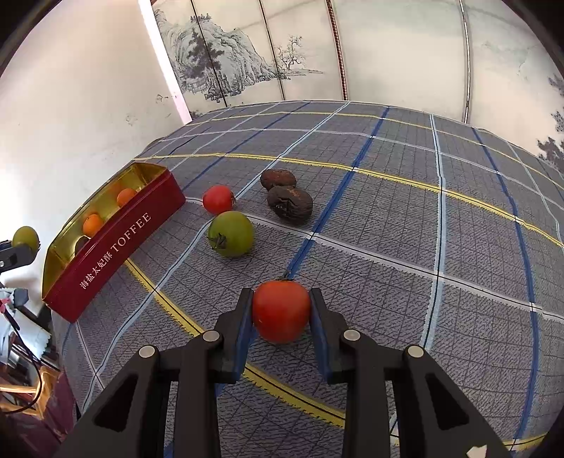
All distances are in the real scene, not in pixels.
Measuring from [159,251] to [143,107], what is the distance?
6.003ft

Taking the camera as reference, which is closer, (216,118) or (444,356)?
(444,356)

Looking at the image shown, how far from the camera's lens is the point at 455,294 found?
111 millimetres

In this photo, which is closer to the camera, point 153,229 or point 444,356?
point 444,356

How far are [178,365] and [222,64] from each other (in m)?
1.581

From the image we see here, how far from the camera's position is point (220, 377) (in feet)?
0.213

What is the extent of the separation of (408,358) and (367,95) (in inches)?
35.60

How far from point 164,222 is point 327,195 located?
0.191 meters

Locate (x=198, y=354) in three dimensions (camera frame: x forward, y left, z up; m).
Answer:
(0.067, 0.030, -0.042)

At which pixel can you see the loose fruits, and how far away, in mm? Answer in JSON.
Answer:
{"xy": [231, 234], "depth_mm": 156}

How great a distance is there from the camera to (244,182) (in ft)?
0.838

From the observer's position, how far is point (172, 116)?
152.4cm

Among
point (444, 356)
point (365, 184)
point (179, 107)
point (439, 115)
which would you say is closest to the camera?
point (444, 356)

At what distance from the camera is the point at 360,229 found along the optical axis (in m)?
0.169

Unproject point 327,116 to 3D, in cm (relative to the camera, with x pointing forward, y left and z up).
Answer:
(37.9, -9.4, 24.8)

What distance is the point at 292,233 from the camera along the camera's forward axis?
7.09 inches

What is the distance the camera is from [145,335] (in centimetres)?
13.8

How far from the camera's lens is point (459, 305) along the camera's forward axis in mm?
105
